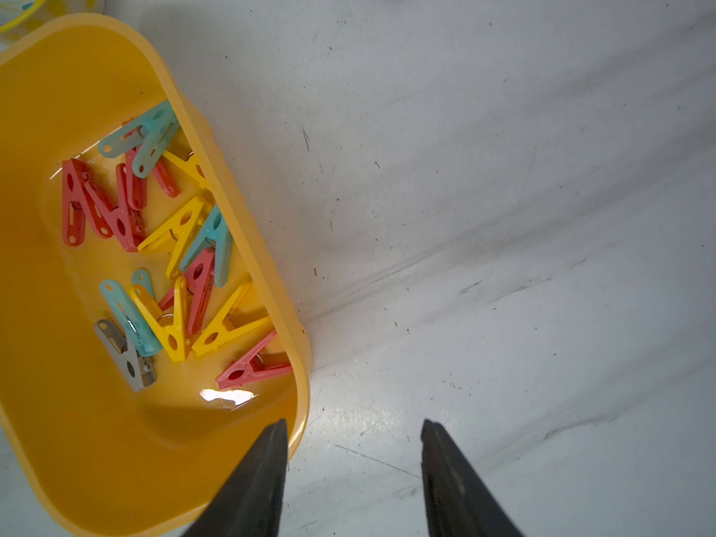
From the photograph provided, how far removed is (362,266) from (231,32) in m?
0.179

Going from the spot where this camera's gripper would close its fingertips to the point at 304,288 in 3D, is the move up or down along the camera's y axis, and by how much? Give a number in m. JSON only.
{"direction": "up", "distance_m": 0.038}

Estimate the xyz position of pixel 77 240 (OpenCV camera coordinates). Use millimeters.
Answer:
(-202, -19, 216)

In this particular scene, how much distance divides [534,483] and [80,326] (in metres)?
0.333

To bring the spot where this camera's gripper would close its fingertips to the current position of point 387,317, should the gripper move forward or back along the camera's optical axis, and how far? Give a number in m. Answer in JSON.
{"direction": "forward", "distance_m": 0.113}

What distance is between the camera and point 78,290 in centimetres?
21.8

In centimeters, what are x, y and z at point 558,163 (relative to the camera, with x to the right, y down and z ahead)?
(13.1, -6.4, 19.8)

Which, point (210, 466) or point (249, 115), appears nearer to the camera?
point (210, 466)

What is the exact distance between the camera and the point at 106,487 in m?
0.178

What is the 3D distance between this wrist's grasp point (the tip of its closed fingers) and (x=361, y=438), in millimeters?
132

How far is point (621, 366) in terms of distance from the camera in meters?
0.199

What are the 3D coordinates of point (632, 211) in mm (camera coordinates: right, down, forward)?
(179, -35, 196)

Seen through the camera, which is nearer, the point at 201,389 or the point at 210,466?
the point at 210,466

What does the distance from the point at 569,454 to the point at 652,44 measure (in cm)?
25.5

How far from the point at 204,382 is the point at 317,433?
0.088 meters

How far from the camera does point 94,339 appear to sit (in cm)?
21.6

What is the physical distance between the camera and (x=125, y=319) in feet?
0.662

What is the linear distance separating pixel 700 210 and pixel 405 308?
7.74 inches

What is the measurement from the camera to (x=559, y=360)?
20.2cm

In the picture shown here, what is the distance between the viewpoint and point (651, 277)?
7.73 inches

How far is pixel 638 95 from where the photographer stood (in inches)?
7.62

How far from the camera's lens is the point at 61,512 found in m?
0.157

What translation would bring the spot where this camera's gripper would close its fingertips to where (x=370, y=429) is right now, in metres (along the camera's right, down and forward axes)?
(0.009, 0.055, 0.116)

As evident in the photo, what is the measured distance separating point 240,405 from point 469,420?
16.1 cm
